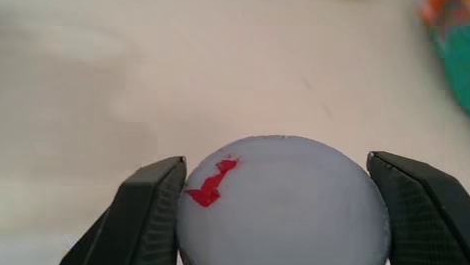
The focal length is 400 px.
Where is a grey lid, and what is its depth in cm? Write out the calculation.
Position in the image: (280, 231)
Edges: (177, 234), (390, 234)
Apparent size = 390 − 177 = 213 px
Actual size ≈ 4.6 cm
Distance from the camera = focal length × actual size ÷ apparent size = 400 × 4.6 ÷ 213 = 8.6 cm
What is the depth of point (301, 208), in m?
0.09
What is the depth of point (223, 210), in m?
0.09
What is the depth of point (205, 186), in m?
0.09
